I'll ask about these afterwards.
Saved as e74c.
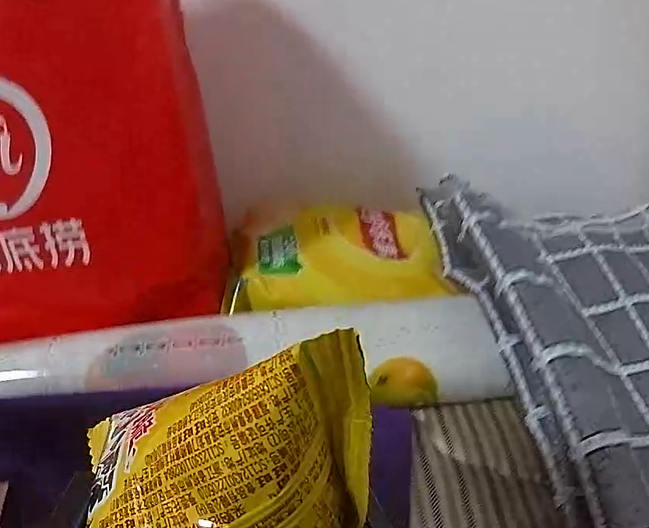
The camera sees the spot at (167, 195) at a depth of 233 mm.
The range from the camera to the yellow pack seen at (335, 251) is 303 mm.
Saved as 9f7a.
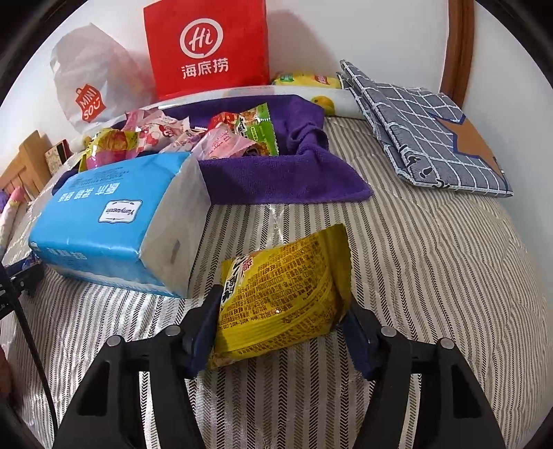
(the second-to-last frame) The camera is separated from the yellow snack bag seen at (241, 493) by 77 mm.
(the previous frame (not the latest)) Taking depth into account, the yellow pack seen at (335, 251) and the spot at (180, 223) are 102 mm apart.
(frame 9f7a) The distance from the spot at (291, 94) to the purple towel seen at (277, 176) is 218 mm.
